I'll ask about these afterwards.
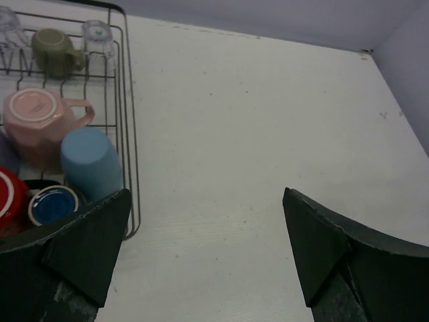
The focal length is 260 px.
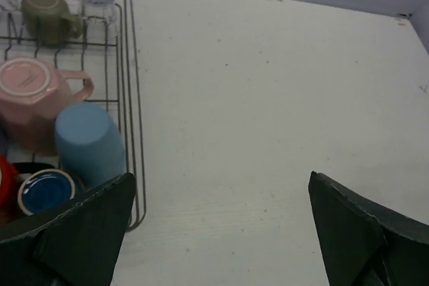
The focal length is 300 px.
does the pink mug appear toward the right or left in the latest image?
left

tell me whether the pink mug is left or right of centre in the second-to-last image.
left

